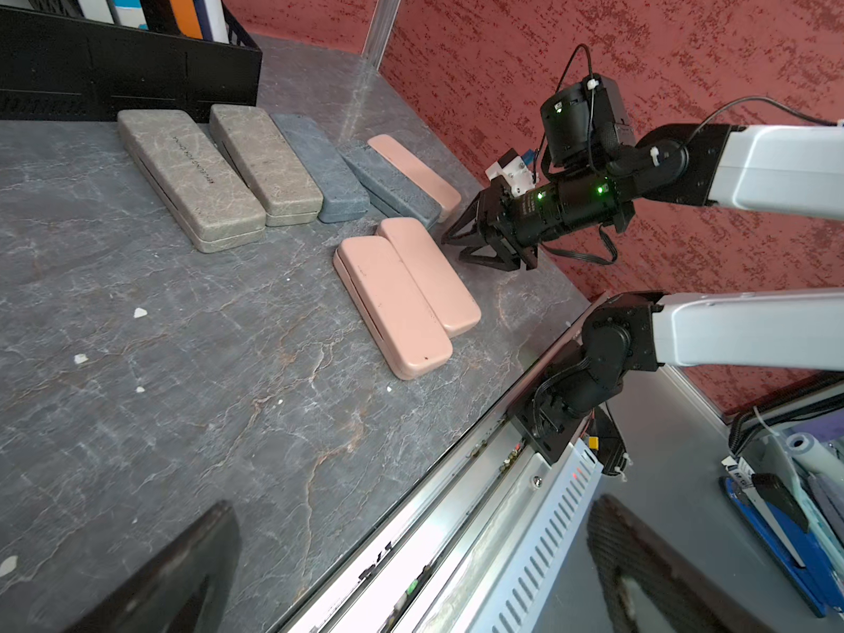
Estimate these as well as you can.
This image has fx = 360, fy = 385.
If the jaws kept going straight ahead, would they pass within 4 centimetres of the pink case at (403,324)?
No.
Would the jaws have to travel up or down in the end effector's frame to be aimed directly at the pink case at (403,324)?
Down.
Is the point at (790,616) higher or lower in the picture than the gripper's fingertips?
Lower.
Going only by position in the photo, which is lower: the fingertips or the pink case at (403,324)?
The fingertips.
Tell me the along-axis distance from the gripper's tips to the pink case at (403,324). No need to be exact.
0.26 metres.
